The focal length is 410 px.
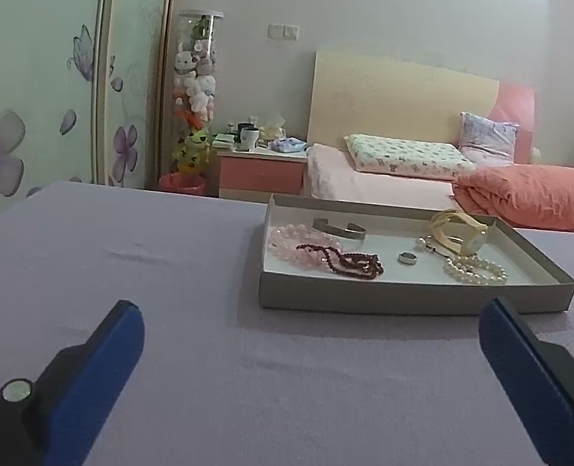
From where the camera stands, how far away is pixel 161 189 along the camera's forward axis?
6.601ft

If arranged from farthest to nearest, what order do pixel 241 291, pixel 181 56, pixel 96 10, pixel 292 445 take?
pixel 181 56
pixel 96 10
pixel 241 291
pixel 292 445

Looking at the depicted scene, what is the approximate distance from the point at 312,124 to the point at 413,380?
6.998ft

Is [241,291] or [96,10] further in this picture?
[96,10]

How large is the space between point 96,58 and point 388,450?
1.602 meters

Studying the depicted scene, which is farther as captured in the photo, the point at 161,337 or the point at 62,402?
the point at 161,337

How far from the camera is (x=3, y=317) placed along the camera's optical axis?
0.900ft

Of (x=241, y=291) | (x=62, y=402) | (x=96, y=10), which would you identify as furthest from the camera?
(x=96, y=10)

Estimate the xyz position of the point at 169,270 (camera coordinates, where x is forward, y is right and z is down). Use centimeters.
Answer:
(38.9, -11.5, 3.8)

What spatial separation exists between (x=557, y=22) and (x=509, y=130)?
95.2 centimetres

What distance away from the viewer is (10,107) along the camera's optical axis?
0.879 meters

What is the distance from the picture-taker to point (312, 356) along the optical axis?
0.971ft

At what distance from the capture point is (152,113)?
2.167 meters

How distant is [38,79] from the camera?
99.4cm

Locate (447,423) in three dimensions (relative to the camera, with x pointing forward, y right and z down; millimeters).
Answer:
(234, 103, 129)

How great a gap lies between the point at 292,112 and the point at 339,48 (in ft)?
1.553

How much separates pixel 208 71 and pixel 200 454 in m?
2.126

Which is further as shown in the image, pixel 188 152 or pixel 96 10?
pixel 188 152

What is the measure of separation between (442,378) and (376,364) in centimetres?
5.1

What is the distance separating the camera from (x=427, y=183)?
189.1 centimetres

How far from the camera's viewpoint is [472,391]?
0.263 metres

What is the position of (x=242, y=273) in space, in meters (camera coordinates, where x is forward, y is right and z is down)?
(0.402, -0.044, 0.040)

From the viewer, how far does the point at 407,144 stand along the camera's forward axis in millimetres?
2159
